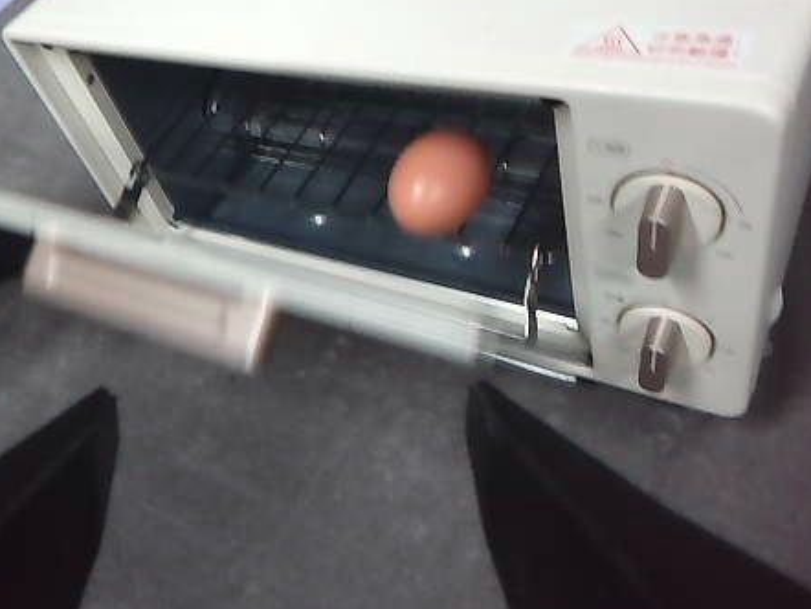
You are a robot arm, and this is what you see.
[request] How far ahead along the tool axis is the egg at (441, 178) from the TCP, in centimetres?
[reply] 24.1 cm
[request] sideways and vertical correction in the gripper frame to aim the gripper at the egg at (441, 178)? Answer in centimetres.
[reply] right by 6.6 cm / down by 4.5 cm
